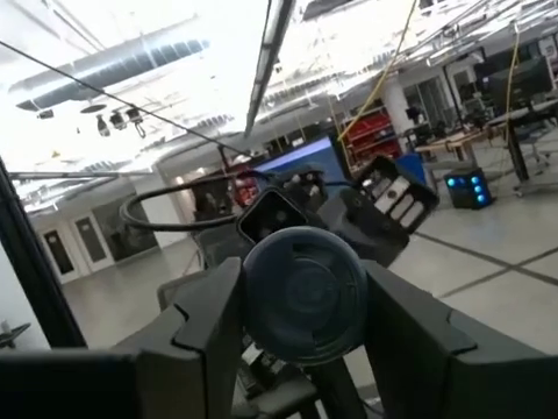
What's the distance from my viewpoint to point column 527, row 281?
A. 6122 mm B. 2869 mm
B.
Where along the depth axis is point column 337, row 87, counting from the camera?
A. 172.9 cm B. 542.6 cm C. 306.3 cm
B.
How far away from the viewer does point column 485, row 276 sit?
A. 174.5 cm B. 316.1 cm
B.
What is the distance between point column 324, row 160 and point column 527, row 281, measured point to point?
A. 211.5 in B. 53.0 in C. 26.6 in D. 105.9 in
D.
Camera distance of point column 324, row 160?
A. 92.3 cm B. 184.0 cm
A.
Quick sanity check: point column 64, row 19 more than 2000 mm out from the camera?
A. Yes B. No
A.
